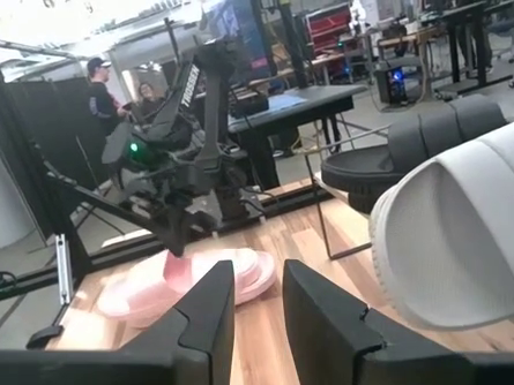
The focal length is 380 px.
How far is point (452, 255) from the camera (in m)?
0.214
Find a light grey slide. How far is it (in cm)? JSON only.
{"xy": [482, 219], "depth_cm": 19.0}
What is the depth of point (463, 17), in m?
4.166
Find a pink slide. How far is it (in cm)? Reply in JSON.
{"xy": [138, 297], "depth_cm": 55.5}
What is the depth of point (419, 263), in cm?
21.1
